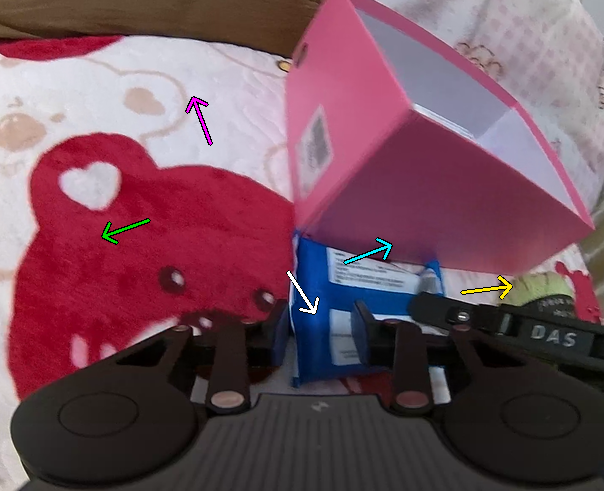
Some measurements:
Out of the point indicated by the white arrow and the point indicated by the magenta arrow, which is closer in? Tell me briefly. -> Going with the point indicated by the white arrow.
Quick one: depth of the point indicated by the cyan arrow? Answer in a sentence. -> It's roughly 18.6 centimeters from the lens.
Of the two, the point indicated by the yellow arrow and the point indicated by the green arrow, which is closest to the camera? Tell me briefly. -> Going with the point indicated by the green arrow.
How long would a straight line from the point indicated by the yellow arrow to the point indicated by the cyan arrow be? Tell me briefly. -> About 13.3 centimeters apart.
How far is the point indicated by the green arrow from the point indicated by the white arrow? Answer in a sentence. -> My estimate is 10.8 centimeters.
